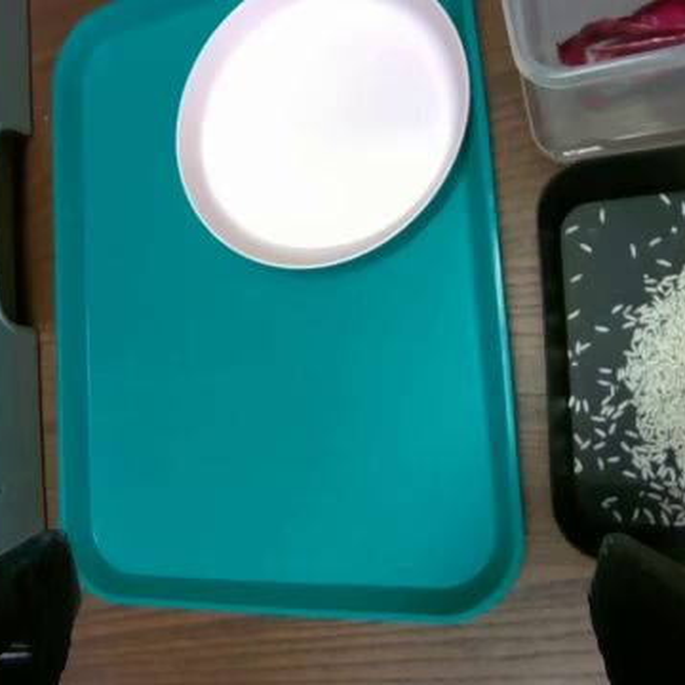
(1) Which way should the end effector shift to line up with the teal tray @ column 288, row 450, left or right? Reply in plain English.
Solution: Horizontally, the teal tray @ column 288, row 450 is offset from the gripper to the left.
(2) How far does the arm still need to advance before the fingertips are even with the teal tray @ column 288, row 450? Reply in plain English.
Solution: Projected onto the approach axis, the distance from the fingertips to the teal tray @ column 288, row 450 comes to 9.6 in.
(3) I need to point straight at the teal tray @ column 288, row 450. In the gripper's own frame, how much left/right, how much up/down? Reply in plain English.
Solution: Aligning the claw with the teal tray @ column 288, row 450 in the tool frame takes 1.1 in to the left and 5.7 in down.
